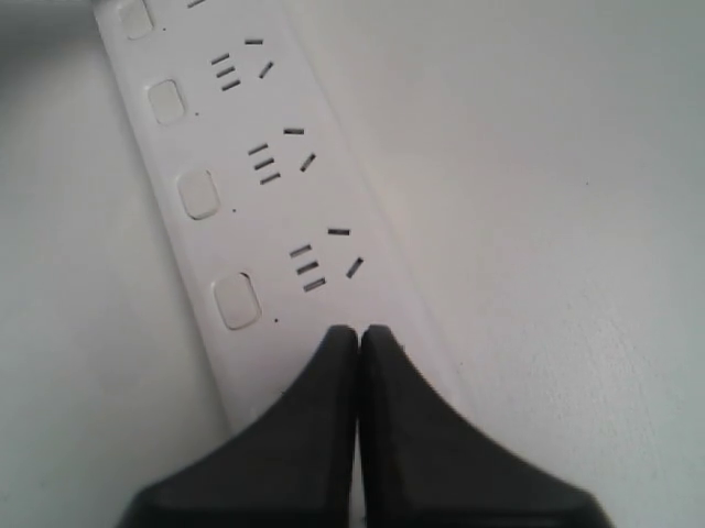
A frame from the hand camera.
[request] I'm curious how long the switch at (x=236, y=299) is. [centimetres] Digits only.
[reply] 1.8
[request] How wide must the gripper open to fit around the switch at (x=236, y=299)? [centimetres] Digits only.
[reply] 1.2
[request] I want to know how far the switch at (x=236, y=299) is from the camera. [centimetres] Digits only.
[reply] 18.0
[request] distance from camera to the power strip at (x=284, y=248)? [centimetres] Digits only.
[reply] 18.3
